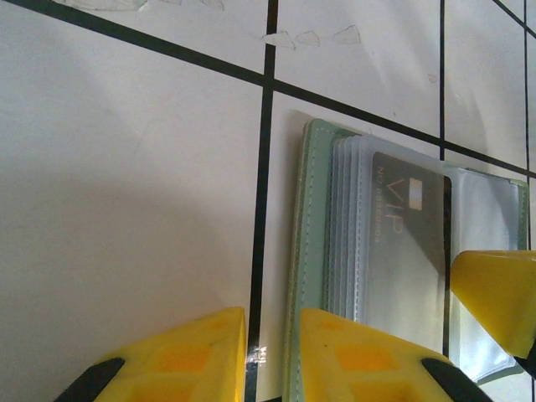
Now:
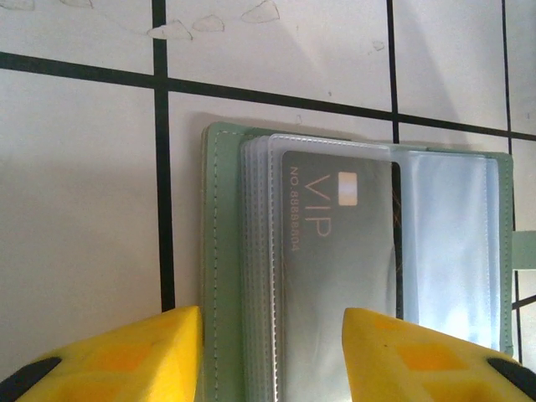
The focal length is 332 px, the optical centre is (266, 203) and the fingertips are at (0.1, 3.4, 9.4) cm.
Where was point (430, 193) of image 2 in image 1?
[470, 208]
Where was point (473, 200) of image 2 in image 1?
[499, 219]
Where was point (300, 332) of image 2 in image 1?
[376, 320]
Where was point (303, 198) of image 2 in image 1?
[385, 196]
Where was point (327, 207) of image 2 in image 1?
[401, 207]
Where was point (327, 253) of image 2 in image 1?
[399, 249]
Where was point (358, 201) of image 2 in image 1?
[422, 206]
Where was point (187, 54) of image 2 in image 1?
[290, 61]
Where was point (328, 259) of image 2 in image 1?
[399, 254]
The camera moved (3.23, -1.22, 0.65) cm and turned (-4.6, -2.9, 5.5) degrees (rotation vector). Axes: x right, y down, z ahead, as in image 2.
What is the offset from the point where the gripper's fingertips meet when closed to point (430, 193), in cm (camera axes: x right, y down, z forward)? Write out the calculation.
Same point in image 1: (470, 208)
Lens distortion: small
Corrected for the turn = (470, 208) rotated by (4.6, 2.9, -5.5) degrees = (493, 160)
Shift in x = 493 - 430 = 63 px
Pixels from centre = 493 - 266 = 227 px
Depth = (focal length * move right - pixels from centre * move ahead) / shift = (332 * 3.23 - 227 * 0.65) / 63 = (1072.36 - 147.55) / 63 = 924.81 / 63 = 14.7 cm
Right of the camera = (x - centre x) * depth / focal length = (430 - 266) * 14.7 / 332 = 7.3 cm
Down from the camera = (y - centre y) * depth / focal length = (193 - 203) * 14.7 / 332 = -0.4 cm
From the fingertips = (right, down, depth) - fingertips = (7.3, -0.4, 14.7) - (0.1, 3.4, 9.4) = (7.2, -3.8, 5.3) cm
Between the fingers? no
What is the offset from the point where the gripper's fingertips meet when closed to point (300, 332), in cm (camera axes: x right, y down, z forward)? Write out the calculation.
Same point in image 1: (376, 320)
Lens distortion: small
Corrected for the turn = (376, 320) rotated by (4.6, 2.9, -5.5) degrees = (402, 281)
Shift in x = 402 - 300 = 102 px
Pixels from centre = 402 - 266 = 136 px
Depth = (focal length * move right - pixels from centre * move ahead) / shift = (332 * 3.23 - 136 * 0.65) / 102 = (1072.36 - 88.4) / 102 = 983.96 / 102 = 9.6 cm
Right of the camera = (x - centre x) * depth / focal length = (300 - 266) * 9.6 / 332 = 1.0 cm
Down from the camera = (y - centre y) * depth / focal length = (332 - 203) * 9.6 / 332 = 3.7 cm
From the fingertips = (right, down, depth) - fingertips = (1.0, 3.7, 9.6) - (0.1, 3.4, 9.4) = (0.9, 0.3, 0.2) cm
Between the fingers? yes
